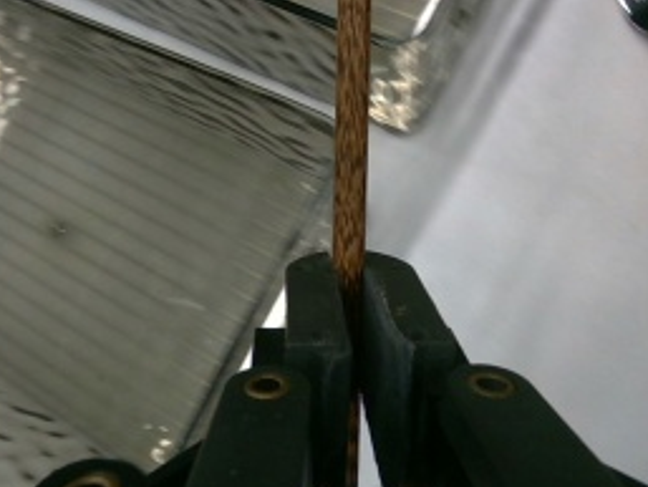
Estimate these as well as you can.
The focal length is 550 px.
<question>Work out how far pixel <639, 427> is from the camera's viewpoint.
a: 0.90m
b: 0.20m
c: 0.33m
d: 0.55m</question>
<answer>b: 0.20m</answer>
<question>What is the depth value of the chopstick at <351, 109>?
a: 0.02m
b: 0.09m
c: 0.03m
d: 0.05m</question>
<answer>b: 0.09m</answer>
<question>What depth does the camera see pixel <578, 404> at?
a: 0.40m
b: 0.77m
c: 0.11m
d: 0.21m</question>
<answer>d: 0.21m</answer>
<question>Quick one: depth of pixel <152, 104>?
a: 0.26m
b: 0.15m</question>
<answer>a: 0.26m</answer>
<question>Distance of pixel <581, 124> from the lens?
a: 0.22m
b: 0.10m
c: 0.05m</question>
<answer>a: 0.22m</answer>
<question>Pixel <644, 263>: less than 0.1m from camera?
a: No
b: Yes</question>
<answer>a: No</answer>
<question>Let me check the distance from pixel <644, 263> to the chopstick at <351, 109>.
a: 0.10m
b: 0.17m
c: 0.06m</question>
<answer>b: 0.17m</answer>
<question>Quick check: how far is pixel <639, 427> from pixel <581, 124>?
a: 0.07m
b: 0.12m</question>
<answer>b: 0.12m</answer>
